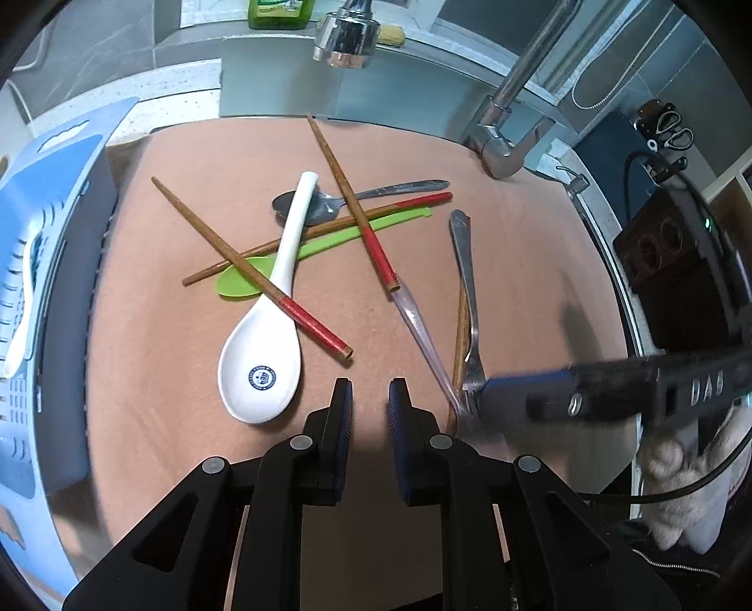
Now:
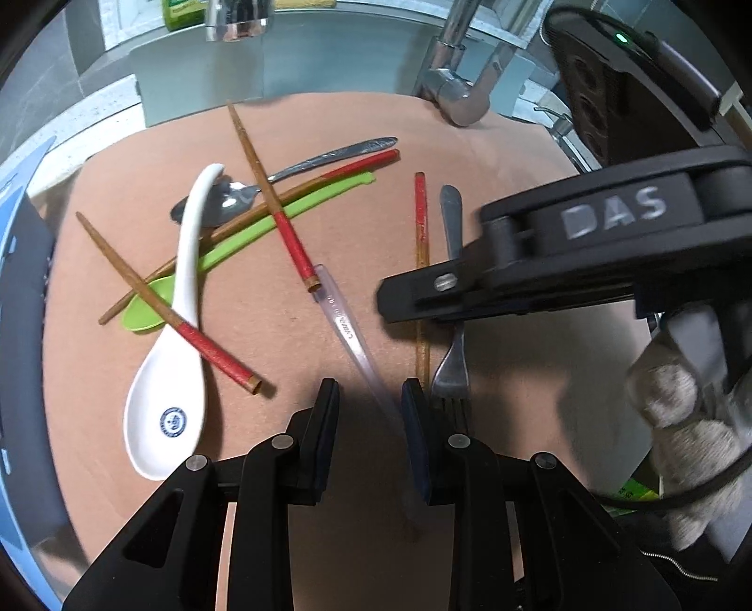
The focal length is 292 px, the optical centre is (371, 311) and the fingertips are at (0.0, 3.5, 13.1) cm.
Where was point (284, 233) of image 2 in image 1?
[369, 242]
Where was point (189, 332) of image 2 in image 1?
[291, 305]
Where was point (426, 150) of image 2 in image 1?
[469, 197]
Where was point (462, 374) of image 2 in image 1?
[481, 375]
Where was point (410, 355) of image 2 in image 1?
[452, 353]
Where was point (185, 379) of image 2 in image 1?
[279, 342]
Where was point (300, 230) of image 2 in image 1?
[381, 243]
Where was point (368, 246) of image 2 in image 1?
[427, 267]
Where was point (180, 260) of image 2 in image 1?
[283, 243]
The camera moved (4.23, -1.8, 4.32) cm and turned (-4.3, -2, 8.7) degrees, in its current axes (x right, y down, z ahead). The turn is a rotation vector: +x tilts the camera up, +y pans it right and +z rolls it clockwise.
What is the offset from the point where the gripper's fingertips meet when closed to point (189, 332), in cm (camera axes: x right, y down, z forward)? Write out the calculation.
Same point in image 1: (291, 305)
Lens distortion: too large to triangulate
Estimated depth ≈ 11.2 cm
Right of the camera ≈ -8.2 cm
Down from the camera ≈ 0.9 cm
From the fingertips = (right, down, depth) - fingertips = (-8.2, 0.9, 11.2) - (0.0, 3.5, 13.1) = (-8.2, -2.6, -1.9) cm
Would the fingertips close on that exact spot? no
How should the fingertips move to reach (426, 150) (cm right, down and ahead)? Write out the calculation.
Same point in image 1: (469, 197)
Lens distortion: too large to triangulate
Estimated depth ≈ 20.1 cm
Right of the camera ≈ 4.3 cm
Down from the camera ≈ -12.7 cm
From the fingertips = (right, down, depth) - fingertips = (4.3, -12.7, 20.1) - (0.0, 3.5, 13.1) = (4.3, -16.2, 7.0) cm
Would the fingertips close on that exact spot? no
